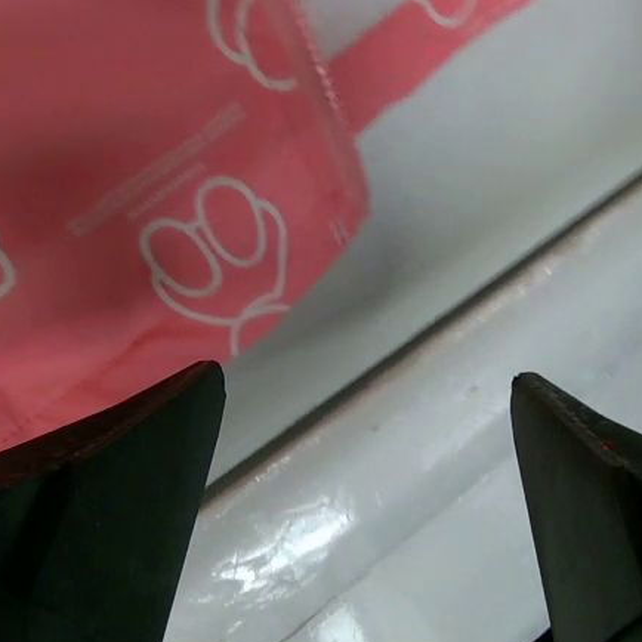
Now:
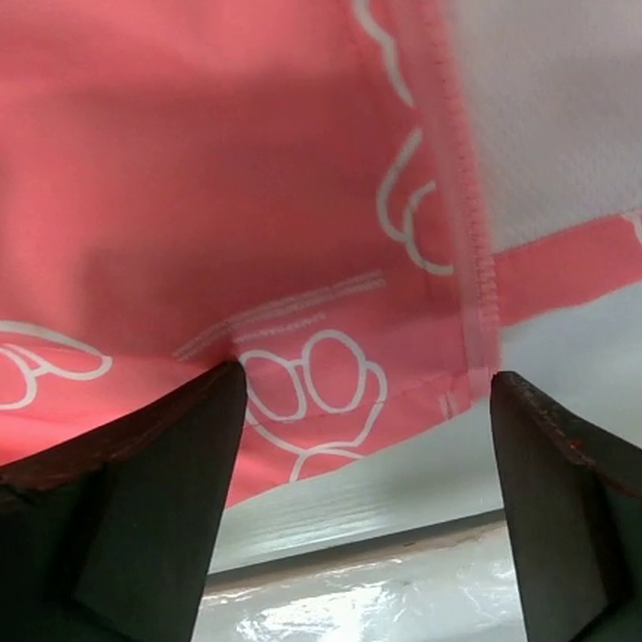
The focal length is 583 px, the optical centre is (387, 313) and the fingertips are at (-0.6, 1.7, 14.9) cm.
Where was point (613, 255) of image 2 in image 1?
[419, 40]
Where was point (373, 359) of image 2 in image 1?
[262, 196]
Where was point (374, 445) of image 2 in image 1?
[296, 291]
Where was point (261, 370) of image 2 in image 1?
[164, 244]
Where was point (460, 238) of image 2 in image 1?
[293, 49]
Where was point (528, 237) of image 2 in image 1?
[347, 37]
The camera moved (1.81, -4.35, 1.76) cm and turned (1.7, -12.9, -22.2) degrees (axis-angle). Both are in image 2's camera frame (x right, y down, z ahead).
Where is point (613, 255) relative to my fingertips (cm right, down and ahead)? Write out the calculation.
Match in image 1: (419, 40)
Lens distortion: small
With the camera's turn undone = (419, 40) rotated by (-1.7, 12.9, 22.2) degrees = (654, 105)
Parallax in y = 105 - 255 = -150 px
Pixels from centre = 105 - 313 = -208 px
Depth = (focal length · move down - pixels from centre · move ahead) / parallax = (583 · (-4.35) - (-208) · 1.76) / (-150) = (-2536.05 - (-366.08)) / (-150) = -2169.97 / (-150) = 14.5 cm
Right of the camera = (x - centre x) · depth / focal length = (613 - 387) · 14.5 / 583 = 5.6 cm
Down from the camera = (y - centre y) · depth / focal length = (255 - 313) · 14.5 / 583 = -1.4 cm
Offset = (right, down, depth) - fingertips = (5.6, -1.4, 14.5) - (-0.6, 1.7, 14.9) = (6.2, -3.1, -0.4) cm
Is that point where the fingertips would close? no
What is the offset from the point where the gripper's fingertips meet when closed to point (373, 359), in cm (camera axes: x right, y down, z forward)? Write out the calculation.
Match in image 1: (262, 196)
Lens distortion: small
With the camera's turn undone = (262, 196) rotated by (-1.7, 12.9, 22.2) degrees = (441, 202)
Parallax in y = 202 - 359 = -157 px
Pixels from centre = 202 - 313 = -111 px
Depth = (focal length · move down - pixels from centre · move ahead) / parallax = (583 · (-4.35) - (-111) · 1.76) / (-157) = (-2536.05 - (-195.36)) / (-157) = -2340.69 / (-157) = 14.9 cm
Right of the camera = (x - centre x) · depth / focal length = (373 - 387) · 14.9 / 583 = -0.4 cm
Down from the camera = (y - centre y) · depth / focal length = (359 - 313) · 14.9 / 583 = 1.2 cm
Offset = (right, down, depth) - fingertips = (-0.4, 1.2, 14.9) - (-0.6, 1.7, 14.9) = (0.2, -0.5, 0.0) cm
Is that point where the fingertips would close? yes
